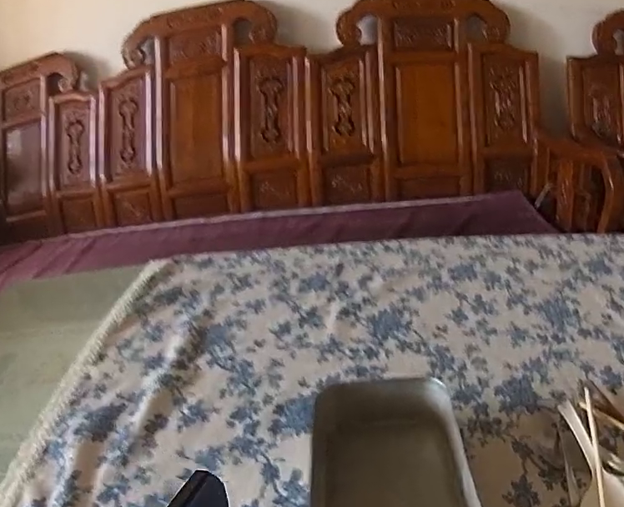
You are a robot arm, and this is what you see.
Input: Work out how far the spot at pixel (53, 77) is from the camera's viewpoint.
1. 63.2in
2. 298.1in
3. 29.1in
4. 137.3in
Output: 1
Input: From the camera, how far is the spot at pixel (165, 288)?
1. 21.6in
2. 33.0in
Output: 2
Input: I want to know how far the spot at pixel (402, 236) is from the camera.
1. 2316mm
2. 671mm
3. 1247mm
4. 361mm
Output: 3
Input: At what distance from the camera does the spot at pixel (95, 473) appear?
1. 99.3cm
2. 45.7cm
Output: 2
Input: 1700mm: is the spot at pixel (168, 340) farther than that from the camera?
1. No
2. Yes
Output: 1
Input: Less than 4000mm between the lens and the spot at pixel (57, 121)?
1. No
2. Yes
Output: 2
